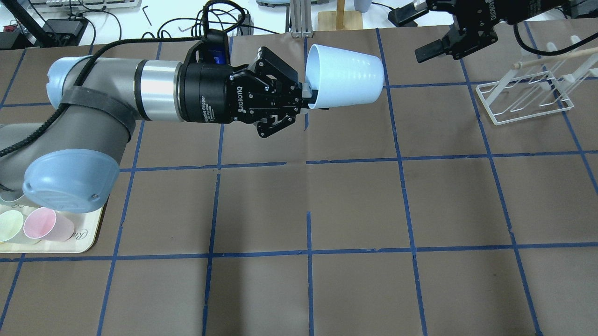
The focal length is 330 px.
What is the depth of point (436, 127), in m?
0.904
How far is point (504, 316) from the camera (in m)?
0.711
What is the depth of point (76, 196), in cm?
32.6
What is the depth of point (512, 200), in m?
0.810
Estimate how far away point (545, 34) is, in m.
1.027
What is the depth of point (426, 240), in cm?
78.3
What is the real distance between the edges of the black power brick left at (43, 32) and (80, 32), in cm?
12.3
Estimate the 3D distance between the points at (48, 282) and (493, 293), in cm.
104.4
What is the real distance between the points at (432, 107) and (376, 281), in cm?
51.8
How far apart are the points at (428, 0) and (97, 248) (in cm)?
88.2
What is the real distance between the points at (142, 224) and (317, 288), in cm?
47.0
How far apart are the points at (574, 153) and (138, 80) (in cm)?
102.8
